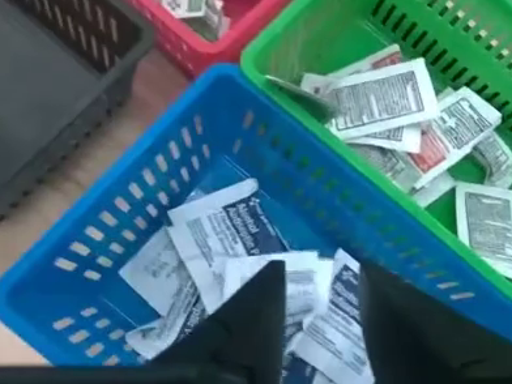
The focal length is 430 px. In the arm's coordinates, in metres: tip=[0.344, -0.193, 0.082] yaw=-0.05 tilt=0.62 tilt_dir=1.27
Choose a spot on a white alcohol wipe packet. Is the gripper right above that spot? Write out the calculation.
White alcohol wipe packet: pixel (222, 229)
Where the gripper would land: (274, 290)
Gap right in the image: about -0.025 m
Gap up in the image: about 0.026 m
Image right, in the arm's axes = (cos(yaw), sin(yaw)) = (cos(-0.05), sin(-0.05)) = (0.999, -0.050)
Image up, in the arm's axes = (-sin(yaw), cos(yaw)) = (0.050, 0.999)
Move = gap right * image right + gap up * image up = -0.025 * (0.999, -0.050) + 0.026 * (0.050, 0.999) = (-0.024, 0.027) m
New position = tip + move = (0.344, -0.193) + (-0.024, 0.027) = (0.320, -0.166) m
Length of the move = sqrt((-0.024)^2 + 0.027^2) = 0.036 m
Lined up (within 0.02 m)? 0.036 >= 0.02, so no
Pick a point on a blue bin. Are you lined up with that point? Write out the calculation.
Blue bin: pixel (225, 139)
Where the gripper would land: (274, 290)
Gap right in the image: about -0.025 m
Gap up in the image: about 0.065 m
Image right, in the arm's axes = (cos(yaw), sin(yaw)) = (cos(-0.05), sin(-0.05)) = (0.999, -0.050)
Image up, in the arm's axes = (-sin(yaw), cos(yaw)) = (0.050, 0.999)
Move = gap right * image right + gap up * image up = -0.025 * (0.999, -0.050) + 0.065 * (0.050, 0.999) = (-0.022, 0.066) m
New position = tip + move = (0.344, -0.193) + (-0.022, 0.066) = (0.322, -0.127) m
Length of the move = sqrt((-0.022)^2 + 0.066^2) = 0.070 m
Lined up (within 0.02 m)? 0.070 >= 0.02, so no
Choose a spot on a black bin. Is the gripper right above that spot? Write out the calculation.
Black bin: pixel (4, 47)
Where the gripper would land: (274, 290)
Gap right in the image: about -0.129 m
Gap up in the image: about 0.110 m
Image right, in the arm's axes = (cos(yaw), sin(yaw)) = (cos(-0.05), sin(-0.05)) = (0.999, -0.050)
Image up, in the arm's axes = (-sin(yaw), cos(yaw)) = (0.050, 0.999)
Move = gap right * image right + gap up * image up = -0.129 * (0.999, -0.050) + 0.110 * (0.050, 0.999) = (-0.123, 0.116) m
New position = tip + move = (0.344, -0.193) + (-0.123, 0.116) = (0.221, -0.077) m
Length of the move = sqrt((-0.123)^2 + 0.116^2) = 0.169 m
Lined up (within 0.02 m)? 0.169 >= 0.02, so no
